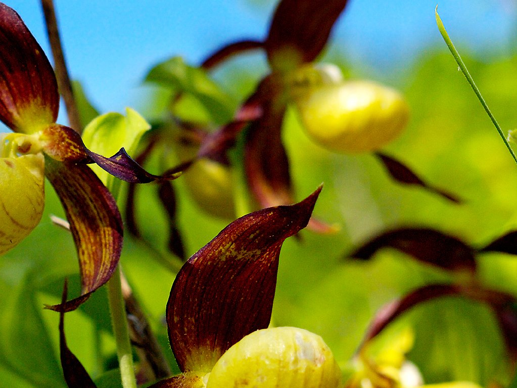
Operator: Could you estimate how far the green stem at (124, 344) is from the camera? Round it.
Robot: 7 in
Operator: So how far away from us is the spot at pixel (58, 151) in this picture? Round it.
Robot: 7 in
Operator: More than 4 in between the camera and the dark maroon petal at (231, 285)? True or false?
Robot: True
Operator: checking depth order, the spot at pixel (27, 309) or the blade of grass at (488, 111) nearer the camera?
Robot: The blade of grass at (488, 111)
